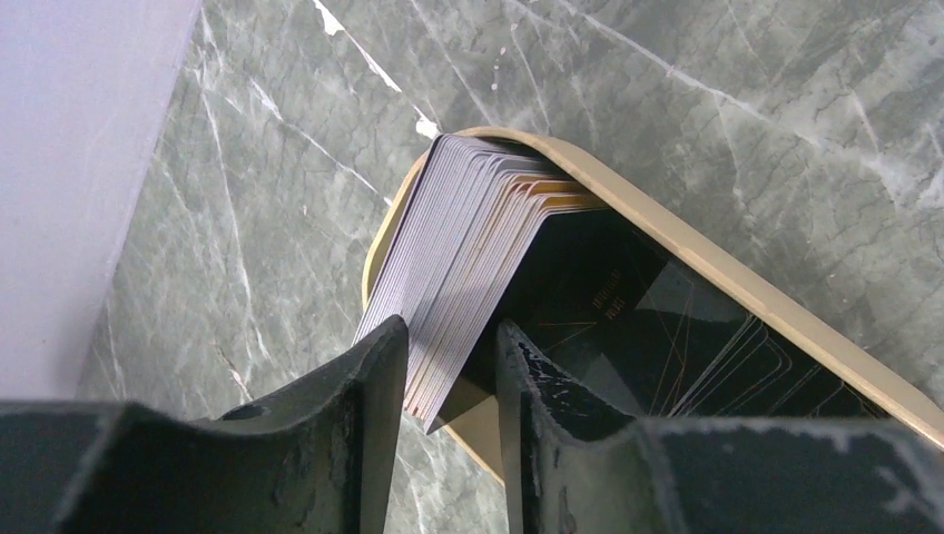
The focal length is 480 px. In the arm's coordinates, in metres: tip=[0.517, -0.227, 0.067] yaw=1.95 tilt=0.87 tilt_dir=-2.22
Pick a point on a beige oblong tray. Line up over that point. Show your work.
Beige oblong tray: at (788, 317)
Where the gripper would land: (451, 326)
Error right in the image ≈ 0.087 m
Error up in the image ≈ 0.011 m
Image right, in the arm's axes = (cos(yaw), sin(yaw)) = (cos(1.95), sin(1.95)) = (-0.370, 0.929)
Image up, in the arm's axes = (-sin(yaw), cos(yaw)) = (-0.929, -0.370)
Move = error right × image right + error up × image up = 0.087 × (-0.370, 0.929) + 0.011 × (-0.929, -0.370) = (-0.042, 0.077) m
Target = tip + move = (0.517, -0.227) + (-0.042, 0.077) = (0.475, -0.150) m
Length of the move = √((-0.042)² + 0.077²) = 0.088 m
Lined up before the move (within 0.02 m)? 0.088 ≥ 0.02, so no
